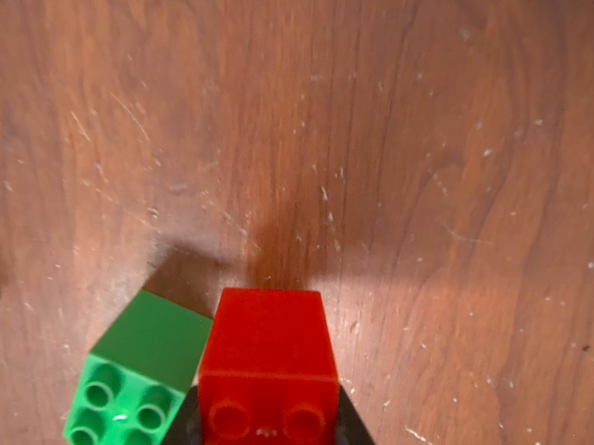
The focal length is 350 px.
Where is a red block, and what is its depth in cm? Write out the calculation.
Position in the image: (269, 385)
Edge pixels: (199, 390), (337, 398)
Apparent size = sqrt((337 - 199)^2 + (398 - 390)^2) = 138 px
Actual size ≈ 3.0 cm
Distance = focal length * actual size / apparent size = 350 * 3.0 / 138 = 7.6 cm
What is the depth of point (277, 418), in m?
0.078
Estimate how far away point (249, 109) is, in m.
0.121
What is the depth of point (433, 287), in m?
0.132
